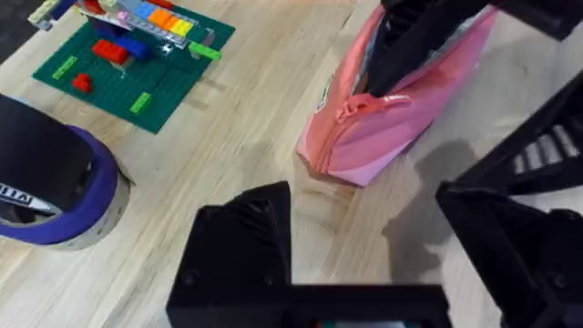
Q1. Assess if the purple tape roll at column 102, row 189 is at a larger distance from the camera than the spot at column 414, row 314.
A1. Yes.

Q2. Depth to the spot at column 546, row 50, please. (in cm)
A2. About 38.9 cm.

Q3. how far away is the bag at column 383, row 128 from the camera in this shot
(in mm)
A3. About 266 mm.

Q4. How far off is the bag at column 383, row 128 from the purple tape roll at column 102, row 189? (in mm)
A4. About 228 mm.

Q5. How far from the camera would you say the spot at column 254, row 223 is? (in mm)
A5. About 159 mm.

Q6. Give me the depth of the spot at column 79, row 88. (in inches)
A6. About 13.6 in.

